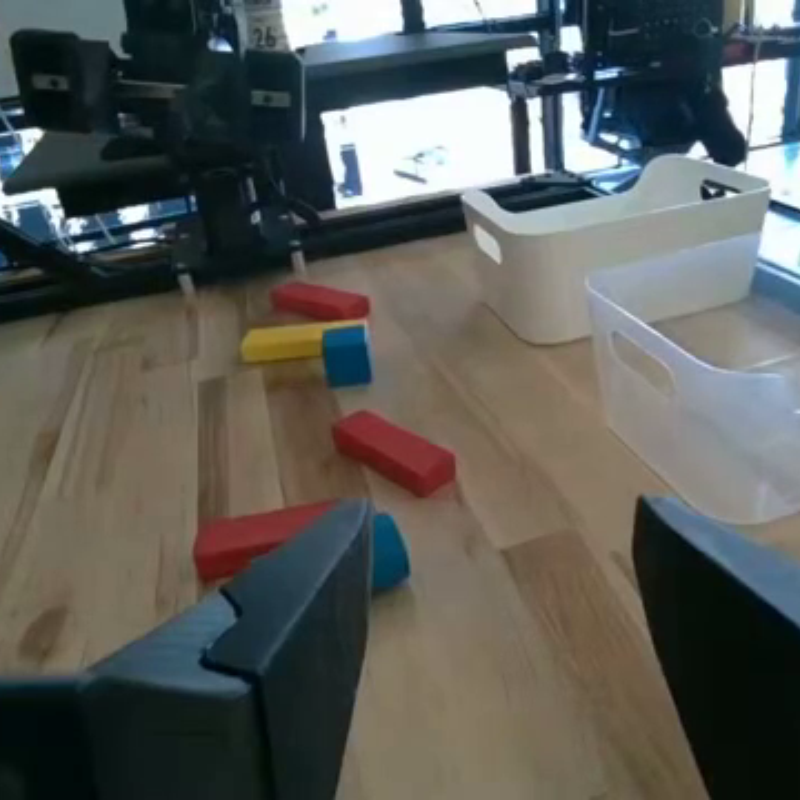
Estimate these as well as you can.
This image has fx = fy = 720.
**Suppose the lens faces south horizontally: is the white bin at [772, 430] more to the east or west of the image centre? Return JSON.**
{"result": "west"}

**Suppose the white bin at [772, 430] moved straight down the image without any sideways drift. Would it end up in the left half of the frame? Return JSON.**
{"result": "no"}

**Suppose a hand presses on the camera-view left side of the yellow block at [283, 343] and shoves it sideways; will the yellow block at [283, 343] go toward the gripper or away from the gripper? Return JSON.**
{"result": "toward the gripper"}

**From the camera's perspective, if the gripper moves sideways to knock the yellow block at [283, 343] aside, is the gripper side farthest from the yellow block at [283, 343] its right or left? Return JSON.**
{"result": "right"}

